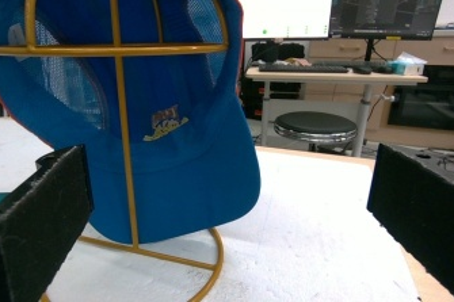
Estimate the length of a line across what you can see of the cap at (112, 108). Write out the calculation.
Physical span ~ 15.7 cm
Edge pixels: (15, 119), (238, 95)
Span in the image = sqrt((238 - 15)**2 + (119 - 95)**2) = 224 px
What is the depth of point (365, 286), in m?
0.226
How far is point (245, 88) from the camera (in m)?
2.954
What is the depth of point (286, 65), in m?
1.565
